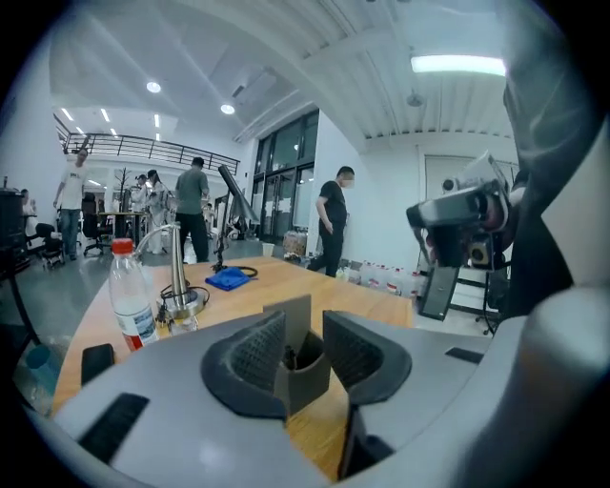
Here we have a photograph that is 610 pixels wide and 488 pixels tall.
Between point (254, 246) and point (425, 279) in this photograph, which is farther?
point (254, 246)

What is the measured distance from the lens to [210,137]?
4.180 m

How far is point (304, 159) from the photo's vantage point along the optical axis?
149.56 inches

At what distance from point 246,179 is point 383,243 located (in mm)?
5266

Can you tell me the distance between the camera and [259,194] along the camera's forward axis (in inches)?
205.93

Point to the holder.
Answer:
(303, 373)

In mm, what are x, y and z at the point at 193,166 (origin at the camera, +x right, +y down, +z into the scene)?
(-1563, -1075, 1574)

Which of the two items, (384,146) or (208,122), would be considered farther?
(208,122)

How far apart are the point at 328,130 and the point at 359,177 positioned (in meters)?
1.645

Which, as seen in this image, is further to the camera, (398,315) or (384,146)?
(384,146)

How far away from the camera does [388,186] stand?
240.6 cm

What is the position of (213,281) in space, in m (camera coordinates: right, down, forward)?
(-0.369, 0.157, 0.512)

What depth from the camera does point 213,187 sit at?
5026 millimetres

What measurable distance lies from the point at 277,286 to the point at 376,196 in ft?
8.811

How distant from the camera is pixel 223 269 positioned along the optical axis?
0.644 meters

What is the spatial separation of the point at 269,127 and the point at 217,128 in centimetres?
218.4

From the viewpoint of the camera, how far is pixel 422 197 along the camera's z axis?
2.051 metres

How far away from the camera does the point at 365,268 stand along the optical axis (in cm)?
256.0
